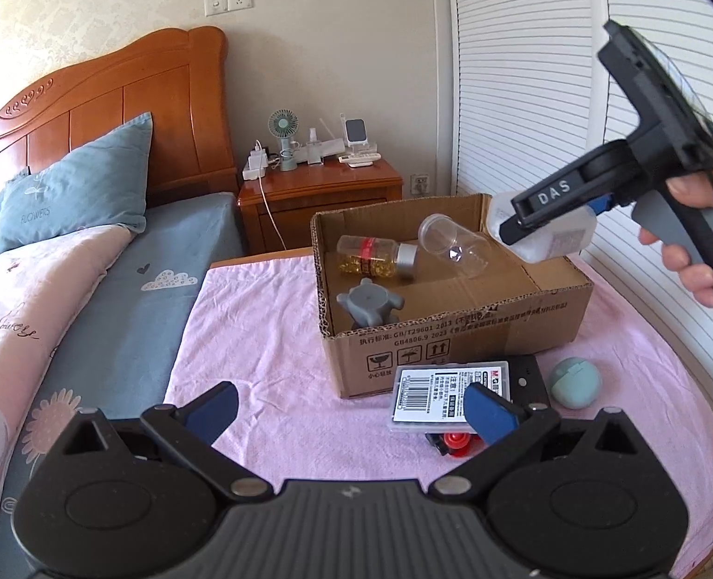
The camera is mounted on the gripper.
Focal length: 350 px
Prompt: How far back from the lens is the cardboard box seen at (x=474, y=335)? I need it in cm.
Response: About 26.4 centimetres.

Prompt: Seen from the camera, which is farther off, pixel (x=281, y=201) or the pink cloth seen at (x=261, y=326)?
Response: Pixel (x=281, y=201).

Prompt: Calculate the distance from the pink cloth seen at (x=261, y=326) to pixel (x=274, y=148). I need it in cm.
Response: About 97.9 centimetres.

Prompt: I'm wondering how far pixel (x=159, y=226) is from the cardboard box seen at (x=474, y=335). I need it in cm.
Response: About 89.6 centimetres.

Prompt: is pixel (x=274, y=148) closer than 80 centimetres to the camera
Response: Nope.

